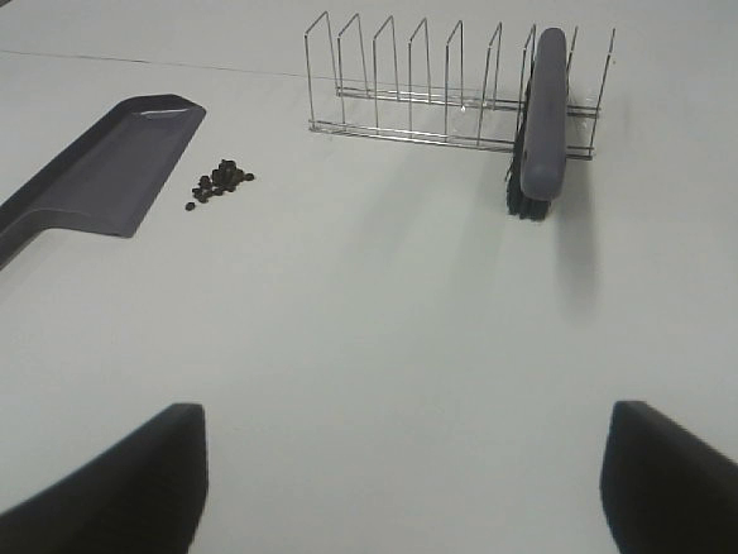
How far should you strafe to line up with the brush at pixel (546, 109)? Roughly 11.2 cm right for the brush at pixel (546, 109).
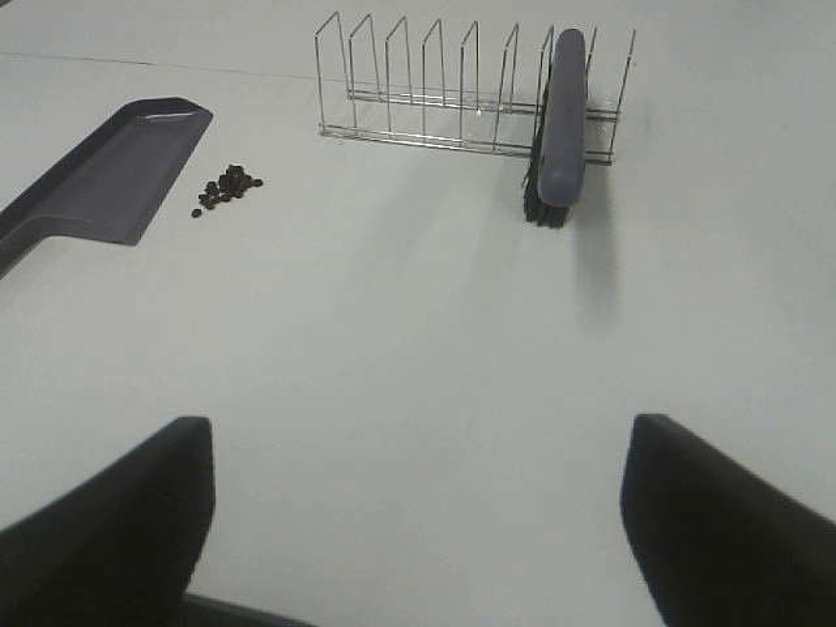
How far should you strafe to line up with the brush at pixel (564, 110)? Roughly 11.3 cm right for the brush at pixel (564, 110).
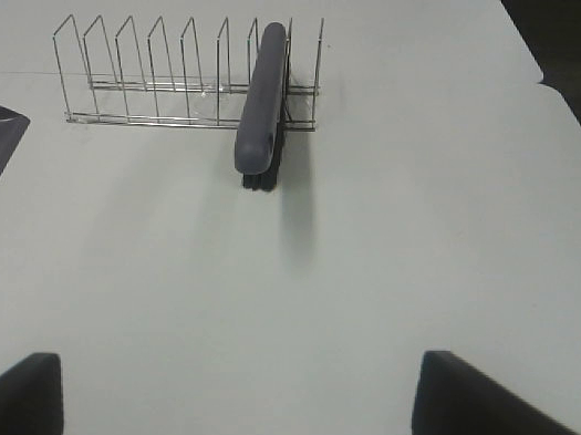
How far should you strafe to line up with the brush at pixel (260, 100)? Roughly 2.6 cm right for the brush at pixel (260, 100).
